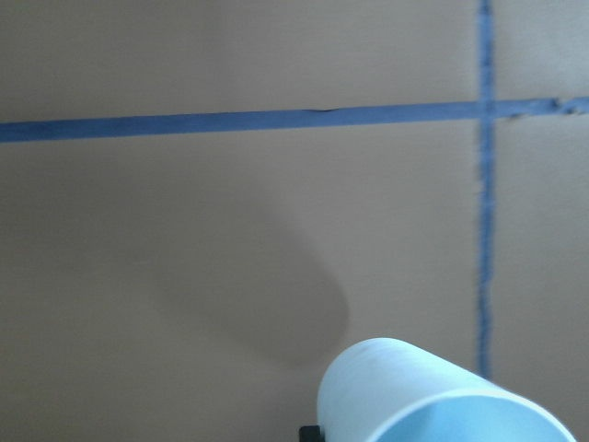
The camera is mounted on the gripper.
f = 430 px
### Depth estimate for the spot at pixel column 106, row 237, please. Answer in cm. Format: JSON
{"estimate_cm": 22.2}

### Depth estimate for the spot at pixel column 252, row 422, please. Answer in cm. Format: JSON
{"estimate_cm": 24.0}

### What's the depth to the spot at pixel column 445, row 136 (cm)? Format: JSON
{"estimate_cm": 24.5}

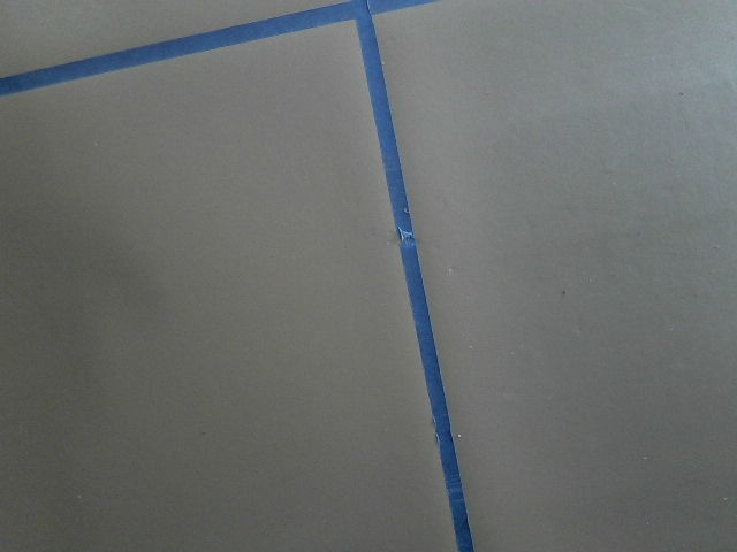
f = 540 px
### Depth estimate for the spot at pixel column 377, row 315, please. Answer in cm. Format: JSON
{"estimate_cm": 32.9}

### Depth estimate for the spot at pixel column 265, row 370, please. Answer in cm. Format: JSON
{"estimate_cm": 33.3}

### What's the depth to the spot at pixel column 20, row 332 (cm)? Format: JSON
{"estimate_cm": 33.1}

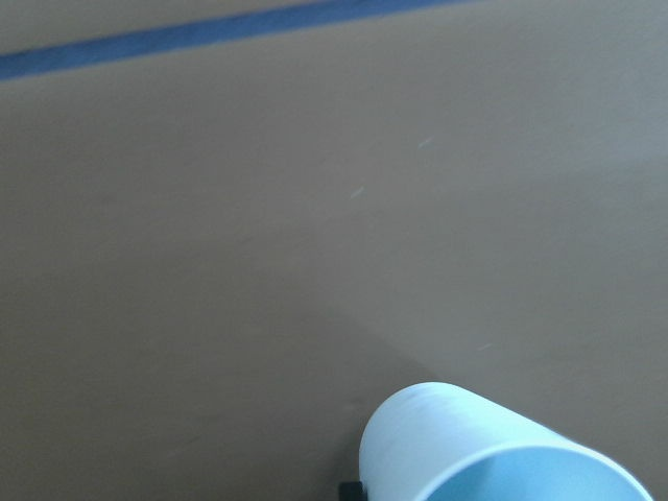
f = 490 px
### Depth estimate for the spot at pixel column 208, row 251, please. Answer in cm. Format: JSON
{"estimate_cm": 20.1}

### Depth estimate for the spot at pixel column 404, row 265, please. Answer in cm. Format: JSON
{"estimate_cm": 20.7}

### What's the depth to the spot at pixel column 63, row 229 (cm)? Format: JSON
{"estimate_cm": 19.6}

